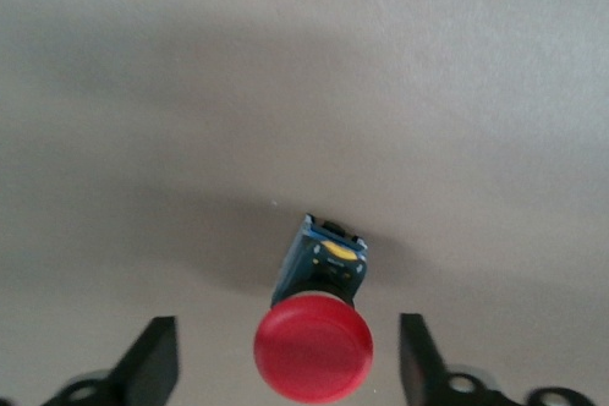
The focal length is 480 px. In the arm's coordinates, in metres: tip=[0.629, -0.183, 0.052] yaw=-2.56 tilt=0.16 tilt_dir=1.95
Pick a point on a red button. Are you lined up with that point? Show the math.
Red button: at (313, 351)
Spot straight below the gripper: (289, 333)
Gap right in the image ≈ 0.009 m
Gap up in the image ≈ 0.004 m
Image right, in the arm's axes = (cos(yaw), sin(yaw)) = (cos(-2.56), sin(-2.56)) = (-0.836, -0.549)
Image up, in the arm's axes = (-sin(yaw), cos(yaw)) = (0.549, -0.836)
Move = gap right · image right + gap up · image up = 0.009 · (-0.836, -0.549) + 0.004 · (0.549, -0.836) = (-0.005, -0.008) m
New position = tip + move = (0.629, -0.183) + (-0.005, -0.008) = (0.624, -0.191) m
Length of the move = √((-0.005)² + (-0.008)²) = 0.009 m
Lined up (within 0.02 m)? 0.009 < 0.02, so yes
